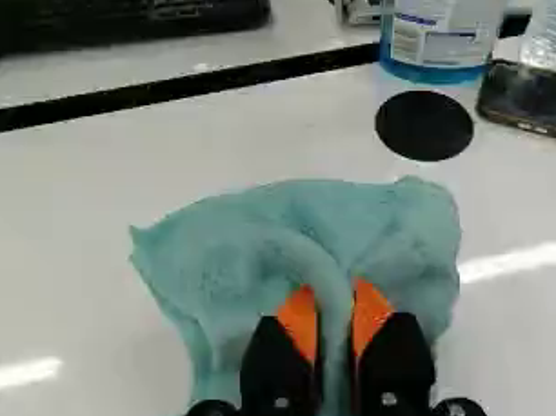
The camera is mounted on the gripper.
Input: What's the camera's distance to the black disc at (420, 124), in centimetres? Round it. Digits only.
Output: 40
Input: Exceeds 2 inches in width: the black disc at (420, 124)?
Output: yes
